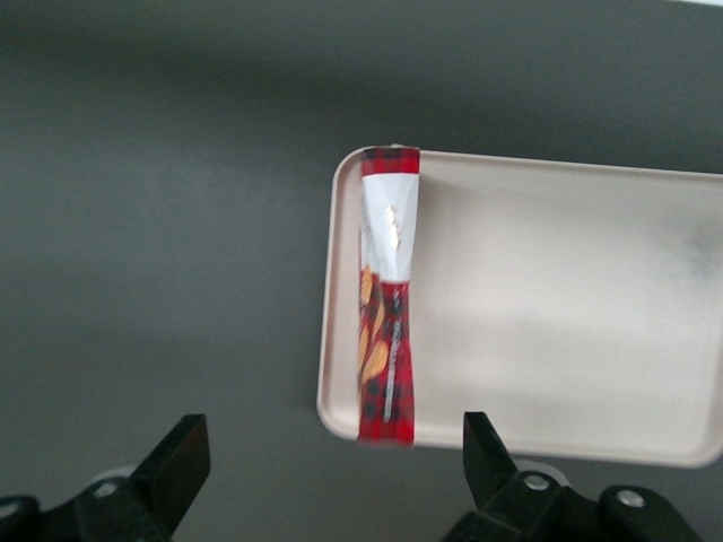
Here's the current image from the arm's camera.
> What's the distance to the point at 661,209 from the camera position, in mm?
389mm
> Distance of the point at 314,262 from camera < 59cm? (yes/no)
Yes
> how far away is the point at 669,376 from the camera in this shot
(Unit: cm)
40.1cm
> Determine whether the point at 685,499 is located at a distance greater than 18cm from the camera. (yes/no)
Yes
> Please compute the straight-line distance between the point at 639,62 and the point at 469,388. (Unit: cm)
32.5cm
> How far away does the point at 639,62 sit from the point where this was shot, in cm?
37.9cm
